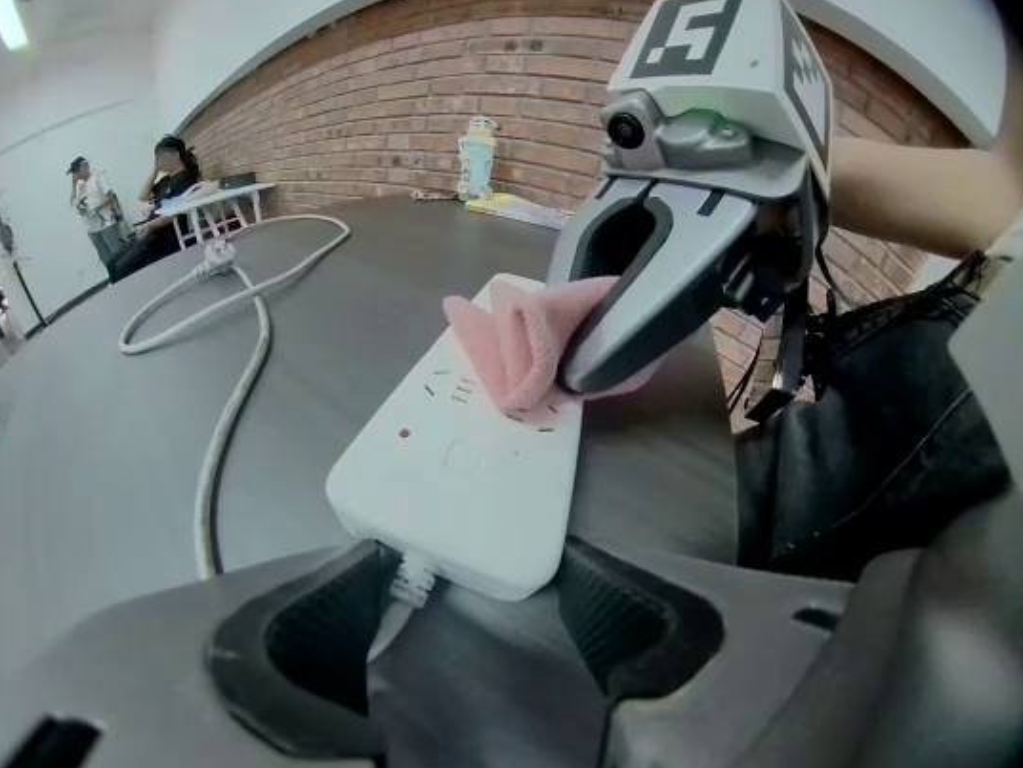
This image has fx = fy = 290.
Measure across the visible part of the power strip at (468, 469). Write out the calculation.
Real span: about 8.4 cm
Opposite edges: (374, 415), (566, 526)
Span in the image = sqrt((566 - 374)^2 + (526 - 415)^2) = 222 px
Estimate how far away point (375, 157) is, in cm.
88.0
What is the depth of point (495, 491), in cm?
9.7
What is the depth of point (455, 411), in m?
0.12
